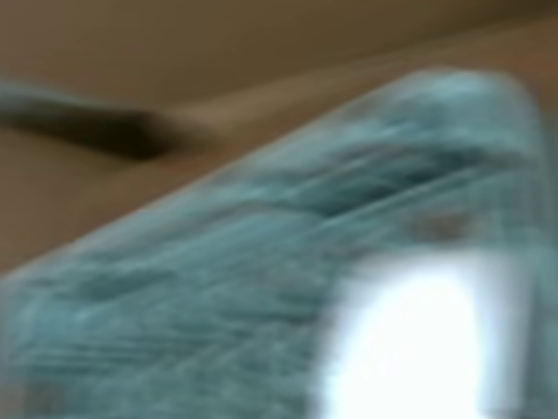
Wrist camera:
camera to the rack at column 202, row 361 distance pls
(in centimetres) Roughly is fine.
Somewhere near 48 centimetres.

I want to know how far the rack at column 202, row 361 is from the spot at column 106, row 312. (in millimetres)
Best guess: 111 millimetres.

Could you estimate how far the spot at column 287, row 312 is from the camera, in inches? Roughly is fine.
Roughly 17 inches from the viewpoint.

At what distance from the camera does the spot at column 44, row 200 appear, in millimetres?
680 millimetres from the camera.

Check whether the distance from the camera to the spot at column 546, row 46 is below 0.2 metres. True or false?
False

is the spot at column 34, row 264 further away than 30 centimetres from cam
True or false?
True

